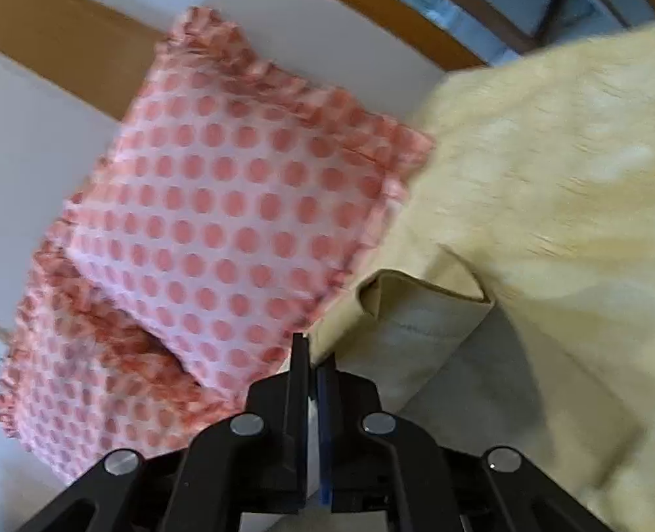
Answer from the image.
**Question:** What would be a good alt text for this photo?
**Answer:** A black gripper holds a fold of pale yellow fabric beside two ruffled polka-dot pillows.

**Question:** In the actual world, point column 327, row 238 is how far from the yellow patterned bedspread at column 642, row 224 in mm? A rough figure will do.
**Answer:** 319 millimetres

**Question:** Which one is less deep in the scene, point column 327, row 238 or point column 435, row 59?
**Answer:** Point column 327, row 238

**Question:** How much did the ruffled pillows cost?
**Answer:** The photo doesn't show what the pillows cost, so I can't tell.

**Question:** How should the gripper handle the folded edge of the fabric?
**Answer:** Pinch it gently and pull slowly.

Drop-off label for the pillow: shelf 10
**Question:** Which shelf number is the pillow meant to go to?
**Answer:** Shelf 10

